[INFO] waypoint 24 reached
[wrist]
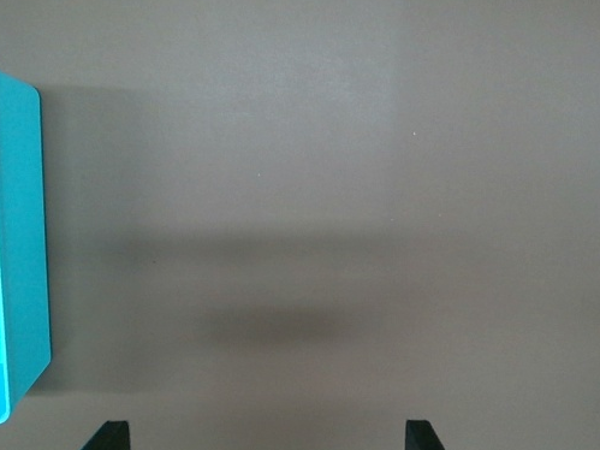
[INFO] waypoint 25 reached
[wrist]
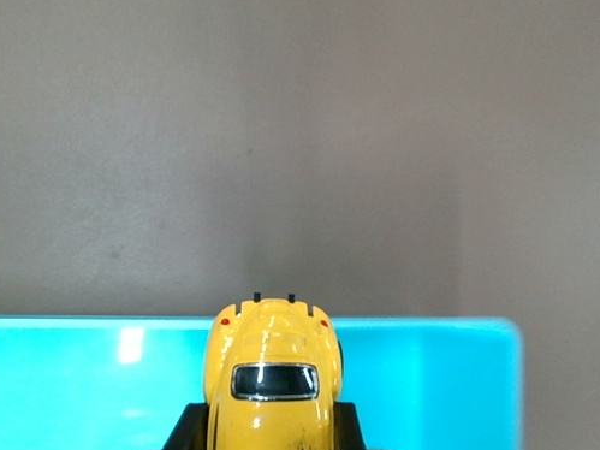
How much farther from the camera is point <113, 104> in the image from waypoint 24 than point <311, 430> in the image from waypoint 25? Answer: 334 millimetres
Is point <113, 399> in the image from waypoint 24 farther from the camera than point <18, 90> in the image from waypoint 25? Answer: yep
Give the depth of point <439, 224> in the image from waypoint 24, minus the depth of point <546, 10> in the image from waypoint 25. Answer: 135 millimetres
